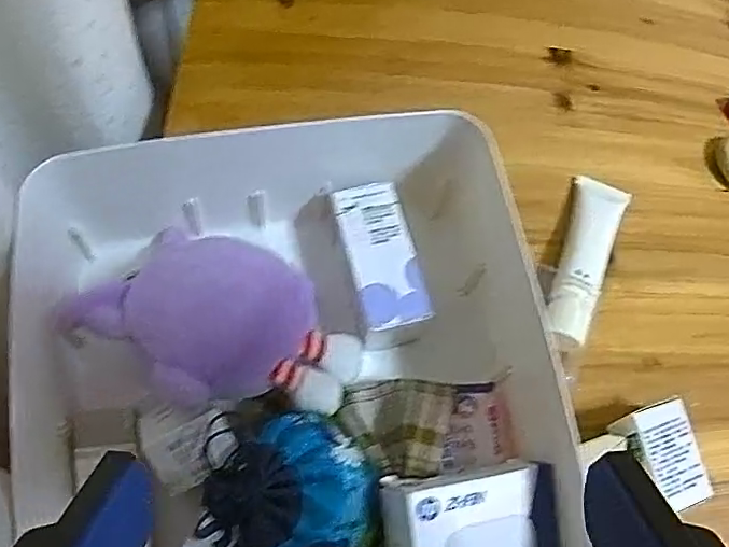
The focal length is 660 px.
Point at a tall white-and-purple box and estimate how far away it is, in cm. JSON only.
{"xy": [382, 256], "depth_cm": 34.7}
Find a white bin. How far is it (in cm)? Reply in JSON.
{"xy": [533, 321], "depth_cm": 29.3}
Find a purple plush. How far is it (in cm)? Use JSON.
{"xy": [210, 321], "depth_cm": 30.4}
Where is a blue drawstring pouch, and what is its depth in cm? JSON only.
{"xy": [307, 504], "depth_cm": 26.0}
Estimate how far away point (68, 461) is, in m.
0.29
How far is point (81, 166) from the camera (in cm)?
31.2
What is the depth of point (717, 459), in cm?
32.8
